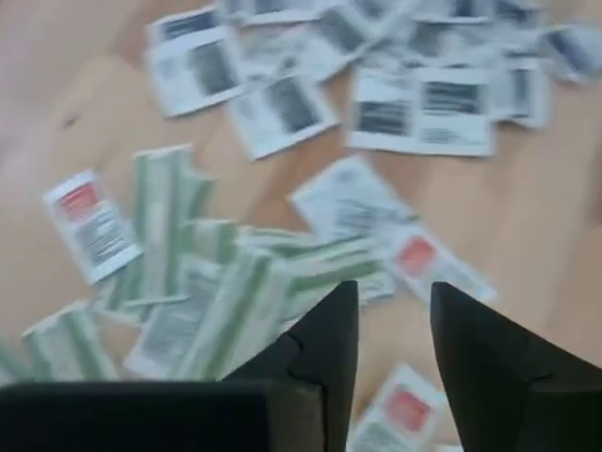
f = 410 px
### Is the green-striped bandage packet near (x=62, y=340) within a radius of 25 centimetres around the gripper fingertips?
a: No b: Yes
b

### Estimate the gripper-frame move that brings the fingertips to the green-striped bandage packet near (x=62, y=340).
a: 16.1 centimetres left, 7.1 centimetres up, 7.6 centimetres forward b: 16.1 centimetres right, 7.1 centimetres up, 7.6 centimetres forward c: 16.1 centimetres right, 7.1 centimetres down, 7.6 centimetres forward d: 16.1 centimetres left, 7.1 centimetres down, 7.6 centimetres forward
d

